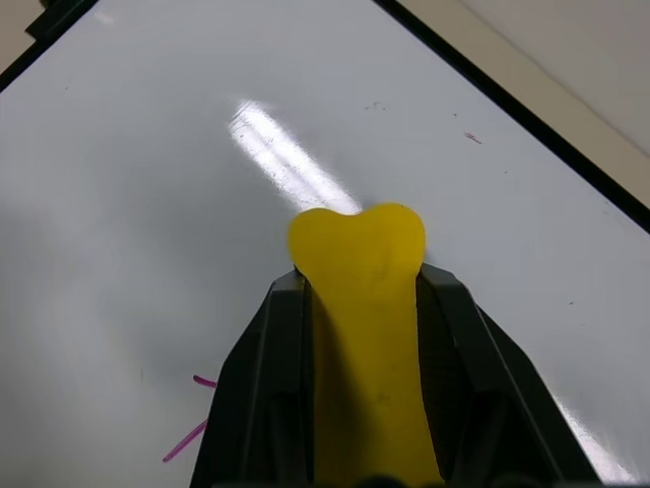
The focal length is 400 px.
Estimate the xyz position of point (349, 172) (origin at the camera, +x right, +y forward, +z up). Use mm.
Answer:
(9, 123, 22)

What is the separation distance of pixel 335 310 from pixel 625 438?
0.082m

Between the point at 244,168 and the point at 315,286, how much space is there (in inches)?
2.14

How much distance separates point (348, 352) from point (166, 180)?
0.082 meters

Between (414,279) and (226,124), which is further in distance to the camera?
(226,124)

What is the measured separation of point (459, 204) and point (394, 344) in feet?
0.165

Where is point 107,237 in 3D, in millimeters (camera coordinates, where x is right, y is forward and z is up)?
(-68, 128, 2)

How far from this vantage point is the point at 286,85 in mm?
130

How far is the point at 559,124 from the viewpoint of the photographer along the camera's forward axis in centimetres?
12.0

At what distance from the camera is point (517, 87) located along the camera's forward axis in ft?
0.405

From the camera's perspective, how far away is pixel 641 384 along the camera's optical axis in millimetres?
102

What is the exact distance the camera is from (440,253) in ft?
0.379

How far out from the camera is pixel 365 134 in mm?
124

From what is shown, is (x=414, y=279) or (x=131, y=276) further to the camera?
(x=131, y=276)

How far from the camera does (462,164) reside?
119 mm

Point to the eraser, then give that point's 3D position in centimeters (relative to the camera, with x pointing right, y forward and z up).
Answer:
(360, 267), at (0.9, 9.1, -0.6)

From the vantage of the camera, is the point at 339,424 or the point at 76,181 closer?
the point at 339,424

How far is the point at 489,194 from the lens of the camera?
116mm
